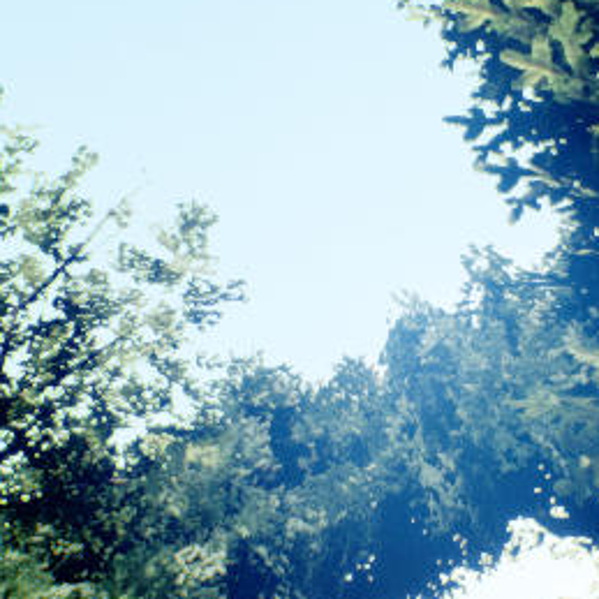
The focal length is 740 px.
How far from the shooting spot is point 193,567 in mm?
37299

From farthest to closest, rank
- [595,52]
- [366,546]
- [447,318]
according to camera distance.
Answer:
[366,546]
[447,318]
[595,52]

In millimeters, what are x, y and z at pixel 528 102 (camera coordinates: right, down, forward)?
(3967, -3361, 12209)

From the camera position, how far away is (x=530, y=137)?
1088 cm

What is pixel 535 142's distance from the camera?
10.8 m

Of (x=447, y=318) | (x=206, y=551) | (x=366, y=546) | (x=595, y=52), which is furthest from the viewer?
(x=366, y=546)

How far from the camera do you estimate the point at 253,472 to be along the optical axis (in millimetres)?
55466

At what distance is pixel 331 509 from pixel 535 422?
67.7ft

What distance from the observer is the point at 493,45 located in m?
10.0

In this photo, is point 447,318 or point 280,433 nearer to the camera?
point 447,318

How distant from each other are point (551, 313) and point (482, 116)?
33.8 m

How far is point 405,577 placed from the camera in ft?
170

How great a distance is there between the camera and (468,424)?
29.6 m

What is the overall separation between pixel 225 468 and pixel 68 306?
96.5ft

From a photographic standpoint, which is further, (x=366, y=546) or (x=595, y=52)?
(x=366, y=546)

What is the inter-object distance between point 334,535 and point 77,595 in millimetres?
15994

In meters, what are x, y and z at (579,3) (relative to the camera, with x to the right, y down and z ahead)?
(3.78, -3.96, 9.45)

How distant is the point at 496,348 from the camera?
37.5 meters

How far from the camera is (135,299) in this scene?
79.7 feet

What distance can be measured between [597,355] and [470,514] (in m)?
30.9

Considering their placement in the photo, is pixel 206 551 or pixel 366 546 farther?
pixel 366 546

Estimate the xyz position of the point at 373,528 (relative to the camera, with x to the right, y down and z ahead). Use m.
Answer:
(4.99, 14.55, 46.75)

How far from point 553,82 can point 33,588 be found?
41697mm
